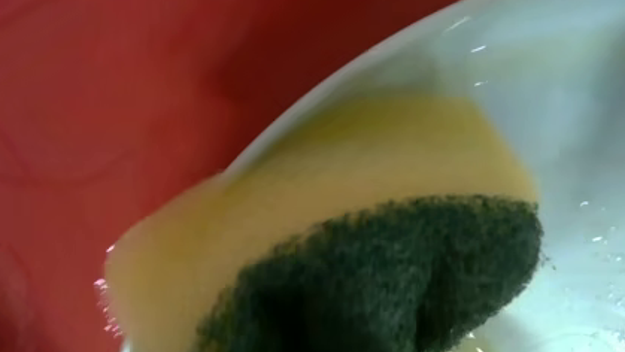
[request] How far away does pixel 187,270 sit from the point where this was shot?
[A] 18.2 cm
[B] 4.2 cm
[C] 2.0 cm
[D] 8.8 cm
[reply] [D]
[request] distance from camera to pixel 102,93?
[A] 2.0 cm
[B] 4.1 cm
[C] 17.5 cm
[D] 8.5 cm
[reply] [D]
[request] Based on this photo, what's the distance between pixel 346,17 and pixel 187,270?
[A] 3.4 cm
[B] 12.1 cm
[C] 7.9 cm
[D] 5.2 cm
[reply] [D]
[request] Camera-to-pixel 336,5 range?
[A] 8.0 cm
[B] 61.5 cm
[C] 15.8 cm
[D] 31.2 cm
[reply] [A]
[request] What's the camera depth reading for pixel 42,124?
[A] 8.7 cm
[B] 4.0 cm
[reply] [A]
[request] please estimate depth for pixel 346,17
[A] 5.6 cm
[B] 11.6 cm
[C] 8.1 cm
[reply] [C]
